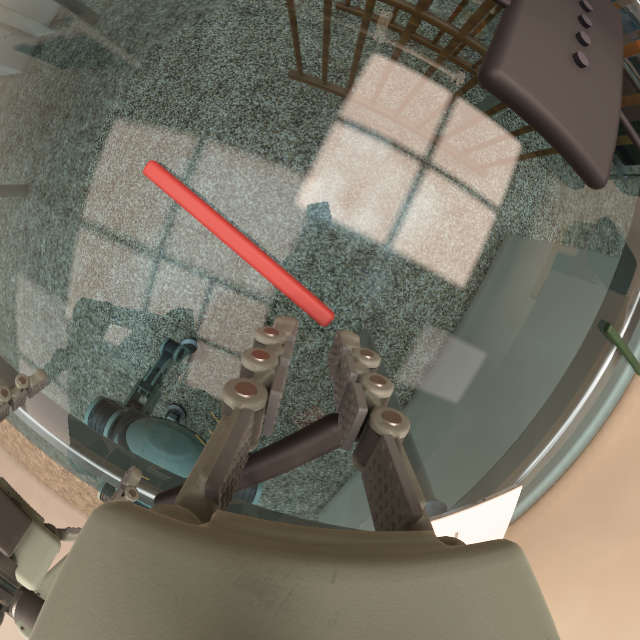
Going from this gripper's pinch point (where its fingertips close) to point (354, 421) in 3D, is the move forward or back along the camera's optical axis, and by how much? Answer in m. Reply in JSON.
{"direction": "back", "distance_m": 0.049}

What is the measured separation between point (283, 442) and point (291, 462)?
0.60 inches

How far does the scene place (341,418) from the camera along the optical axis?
0.113 metres

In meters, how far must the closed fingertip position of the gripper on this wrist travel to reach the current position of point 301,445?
0.067

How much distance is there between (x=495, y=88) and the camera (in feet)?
0.338

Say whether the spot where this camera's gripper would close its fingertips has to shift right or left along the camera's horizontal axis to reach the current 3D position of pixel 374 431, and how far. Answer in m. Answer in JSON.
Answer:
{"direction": "right", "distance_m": 0.021}

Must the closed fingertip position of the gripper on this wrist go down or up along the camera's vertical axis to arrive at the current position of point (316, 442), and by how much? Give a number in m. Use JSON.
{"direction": "down", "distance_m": 0.058}

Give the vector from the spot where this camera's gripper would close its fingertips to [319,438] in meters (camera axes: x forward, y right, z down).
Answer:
(0.022, 0.002, 0.055)

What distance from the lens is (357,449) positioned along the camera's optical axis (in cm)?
9.8

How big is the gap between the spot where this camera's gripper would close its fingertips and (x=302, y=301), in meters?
0.030

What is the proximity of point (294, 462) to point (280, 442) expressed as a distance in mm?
17

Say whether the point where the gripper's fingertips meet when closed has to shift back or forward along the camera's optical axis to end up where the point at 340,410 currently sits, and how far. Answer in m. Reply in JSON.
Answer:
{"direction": "back", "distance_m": 0.022}

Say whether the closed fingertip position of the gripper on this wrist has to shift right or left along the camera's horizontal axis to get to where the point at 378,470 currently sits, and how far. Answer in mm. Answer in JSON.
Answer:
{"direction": "right", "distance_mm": 21}

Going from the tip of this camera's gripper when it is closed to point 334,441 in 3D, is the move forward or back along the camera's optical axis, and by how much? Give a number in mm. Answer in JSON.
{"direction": "forward", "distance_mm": 22}

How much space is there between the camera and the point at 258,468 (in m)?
0.181

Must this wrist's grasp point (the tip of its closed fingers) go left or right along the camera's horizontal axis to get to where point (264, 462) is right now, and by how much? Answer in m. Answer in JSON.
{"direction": "left", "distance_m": 0.035}

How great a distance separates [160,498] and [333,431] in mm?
192

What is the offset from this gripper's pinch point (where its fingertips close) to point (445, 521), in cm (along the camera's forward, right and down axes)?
(8.6, 13.7, 19.6)

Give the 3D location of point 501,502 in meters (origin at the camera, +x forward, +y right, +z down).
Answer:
(0.231, 0.202, 0.203)

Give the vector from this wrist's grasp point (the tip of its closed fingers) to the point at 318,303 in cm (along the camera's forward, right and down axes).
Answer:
(0.3, 0.2, -2.8)
